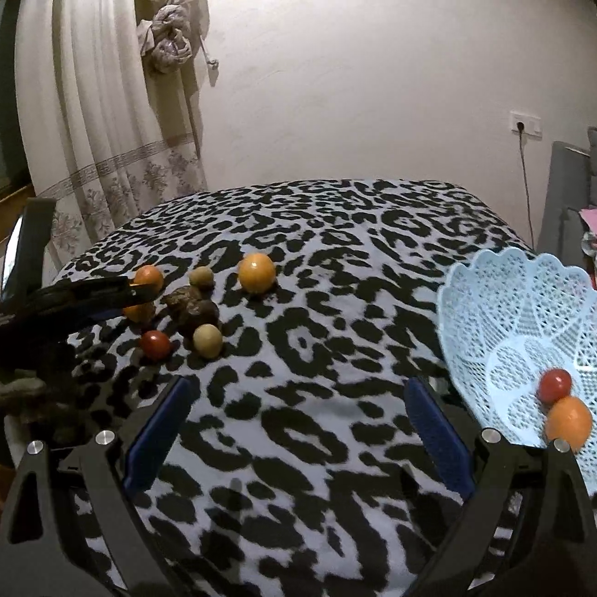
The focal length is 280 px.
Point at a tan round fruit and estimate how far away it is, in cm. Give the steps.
Pixel: (207, 339)
Opposite edges: (207, 323), (207, 358)
Apparent span = 358 − 323 = 35 px
Real span ≈ 2.9 cm
Distance = focal length × real span / apparent span = 280 × 2.9 / 35 = 23.2 cm
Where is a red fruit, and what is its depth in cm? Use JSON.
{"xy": [154, 343], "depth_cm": 22.3}
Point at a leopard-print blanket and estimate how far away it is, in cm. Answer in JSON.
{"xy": [297, 481], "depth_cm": 14.1}
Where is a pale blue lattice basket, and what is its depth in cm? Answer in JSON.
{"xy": [516, 318], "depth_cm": 19.8}
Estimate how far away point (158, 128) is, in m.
0.90
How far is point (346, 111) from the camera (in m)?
0.97
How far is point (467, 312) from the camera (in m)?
0.19
